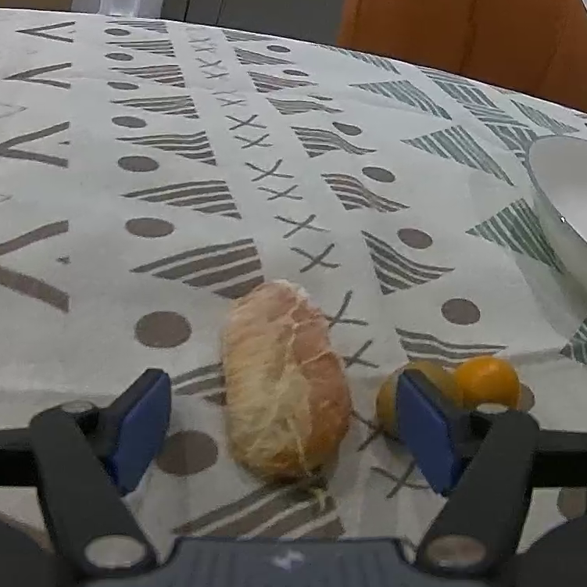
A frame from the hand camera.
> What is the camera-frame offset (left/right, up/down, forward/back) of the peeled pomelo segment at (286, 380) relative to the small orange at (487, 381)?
Left: 0.066 meters, up: 0.005 meters, back: 0.012 meters
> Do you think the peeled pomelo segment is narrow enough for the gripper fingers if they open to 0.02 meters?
No
